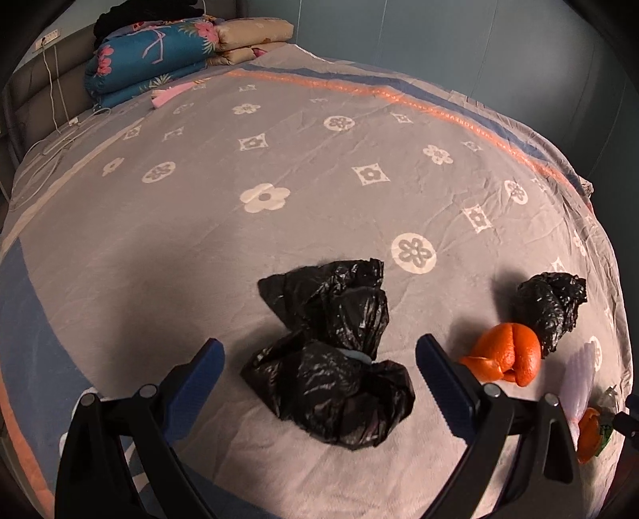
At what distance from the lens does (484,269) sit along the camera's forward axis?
0.20 meters

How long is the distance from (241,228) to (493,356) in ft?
0.71

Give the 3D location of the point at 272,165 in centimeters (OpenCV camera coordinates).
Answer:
(-5.4, -11.9, 25.5)

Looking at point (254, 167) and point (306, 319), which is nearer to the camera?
point (306, 319)

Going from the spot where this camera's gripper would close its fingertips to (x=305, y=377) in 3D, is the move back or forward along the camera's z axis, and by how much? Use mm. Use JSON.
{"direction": "back", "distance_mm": 26}

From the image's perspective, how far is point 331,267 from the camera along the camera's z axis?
174 mm

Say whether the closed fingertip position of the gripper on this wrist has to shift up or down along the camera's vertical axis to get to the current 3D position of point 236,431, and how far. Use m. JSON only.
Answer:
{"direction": "down", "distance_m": 0.057}

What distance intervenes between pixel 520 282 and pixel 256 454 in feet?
0.90

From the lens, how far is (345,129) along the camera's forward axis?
309 millimetres

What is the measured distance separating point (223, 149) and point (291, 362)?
10.99 inches

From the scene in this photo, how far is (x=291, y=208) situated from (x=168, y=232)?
0.391ft

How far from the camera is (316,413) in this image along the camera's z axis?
96mm

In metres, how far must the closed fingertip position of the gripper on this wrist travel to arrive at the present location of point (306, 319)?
0.02

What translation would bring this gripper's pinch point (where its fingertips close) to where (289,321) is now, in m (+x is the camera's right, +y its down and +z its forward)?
(-0.020, -0.002, 0.027)

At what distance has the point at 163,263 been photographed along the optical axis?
175 millimetres

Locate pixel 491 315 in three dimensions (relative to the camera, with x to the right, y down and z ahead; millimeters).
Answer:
(146, 38, 172)

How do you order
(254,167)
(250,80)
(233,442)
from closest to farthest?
(233,442) < (254,167) < (250,80)

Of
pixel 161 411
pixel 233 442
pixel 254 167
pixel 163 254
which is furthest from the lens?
pixel 254 167

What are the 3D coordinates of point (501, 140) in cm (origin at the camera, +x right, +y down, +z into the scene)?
(40.7, -29.6, 38.0)

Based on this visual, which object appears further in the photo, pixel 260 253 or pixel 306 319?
pixel 260 253

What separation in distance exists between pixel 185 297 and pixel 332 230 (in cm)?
13.3

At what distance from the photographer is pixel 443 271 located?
0.640 ft

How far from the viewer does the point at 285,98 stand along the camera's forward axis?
36.7cm

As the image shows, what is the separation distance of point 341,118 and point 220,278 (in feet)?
1.01

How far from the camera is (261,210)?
0.709ft

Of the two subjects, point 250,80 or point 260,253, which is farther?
point 250,80

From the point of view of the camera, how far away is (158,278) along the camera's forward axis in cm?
16.7
